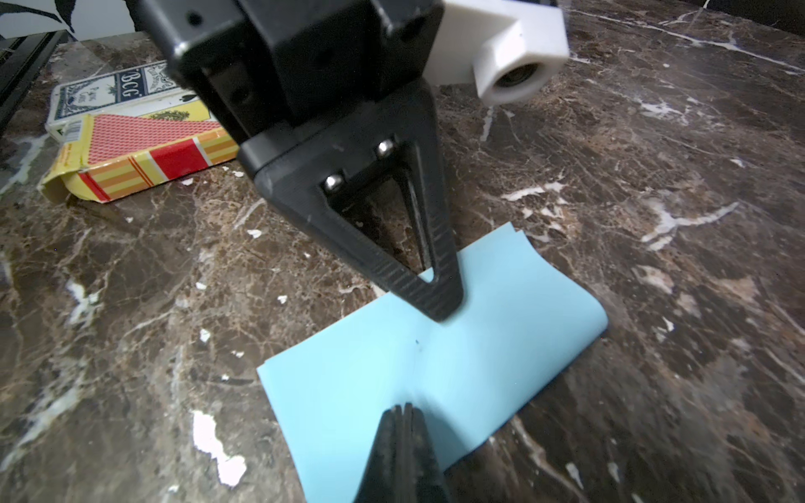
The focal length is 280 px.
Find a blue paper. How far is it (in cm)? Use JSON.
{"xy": [471, 365], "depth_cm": 10.6}
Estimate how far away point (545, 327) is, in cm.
11.4
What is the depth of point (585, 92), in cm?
23.2
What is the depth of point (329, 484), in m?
0.091
